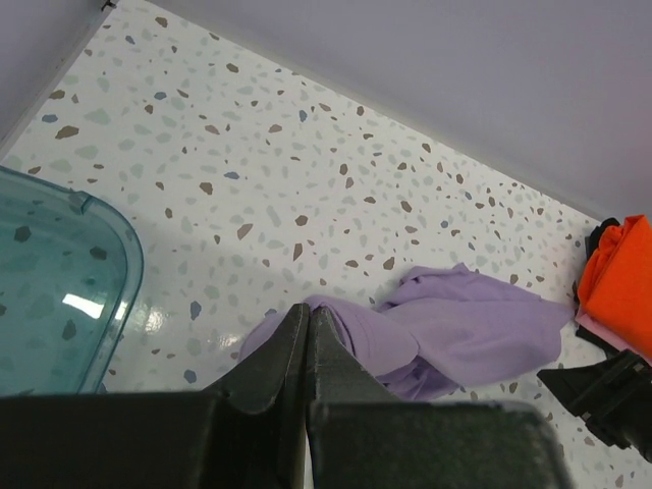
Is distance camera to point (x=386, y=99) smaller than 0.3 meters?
no
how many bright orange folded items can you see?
just one
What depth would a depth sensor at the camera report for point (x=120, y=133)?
0.493 meters
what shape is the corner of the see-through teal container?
rounded
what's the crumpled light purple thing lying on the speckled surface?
a piece of cloth
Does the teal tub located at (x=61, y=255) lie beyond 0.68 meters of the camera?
no
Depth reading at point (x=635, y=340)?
0.612 meters
